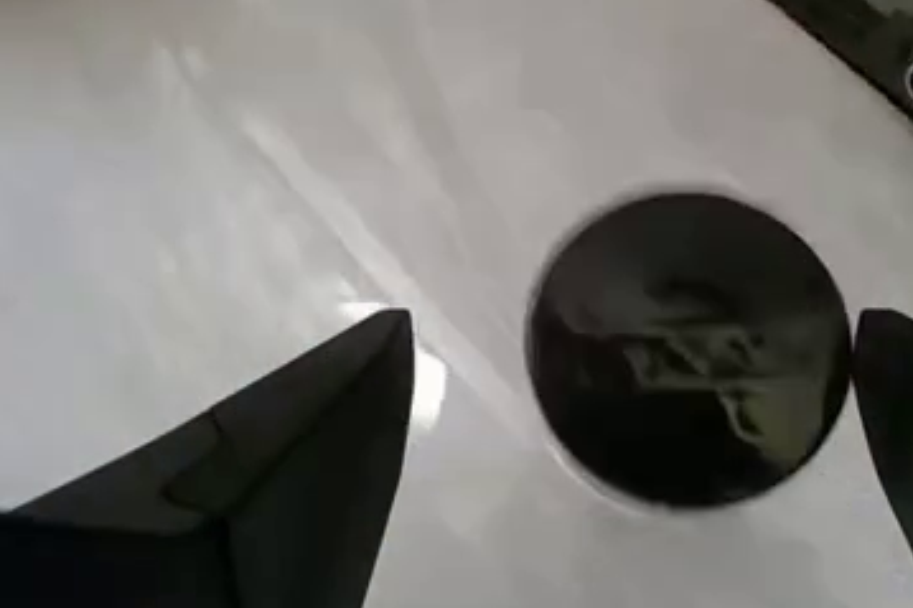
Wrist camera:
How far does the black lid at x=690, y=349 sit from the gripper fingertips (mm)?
Straight-line range from the fingertips to the black lid at x=690, y=349: 7 mm.
